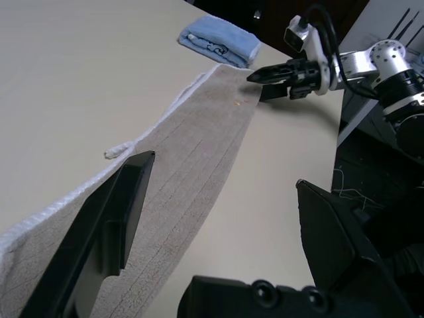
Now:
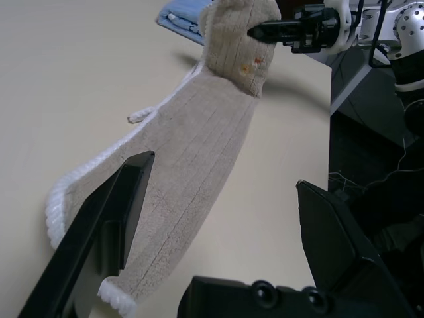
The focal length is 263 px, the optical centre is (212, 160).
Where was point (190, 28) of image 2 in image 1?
[207, 46]
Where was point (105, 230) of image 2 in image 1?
on the gripper
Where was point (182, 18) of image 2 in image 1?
[200, 37]
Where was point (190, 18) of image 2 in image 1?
[208, 37]
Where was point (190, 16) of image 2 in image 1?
[208, 36]
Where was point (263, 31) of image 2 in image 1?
moved
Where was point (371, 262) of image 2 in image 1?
on the gripper
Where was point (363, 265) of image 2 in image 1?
on the gripper
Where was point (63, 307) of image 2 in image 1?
on the gripper
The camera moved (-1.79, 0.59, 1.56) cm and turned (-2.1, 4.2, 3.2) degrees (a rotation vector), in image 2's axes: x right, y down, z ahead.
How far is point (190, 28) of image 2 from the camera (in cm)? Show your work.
Same point in image 1: (207, 46)
Lens distortion: small
Without the rotation = (207, 46) rotated by (2.1, -4.2, -3.2) degrees = (181, 35)
Parallax in x = 181 − 190 = -9 px, too small to triangulate
Depth by eye ≈ 44.9 cm
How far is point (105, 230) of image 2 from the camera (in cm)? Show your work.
Same point in image 1: it moves with the camera, so can't triangulate
Depth by eye ≈ 7.6 cm
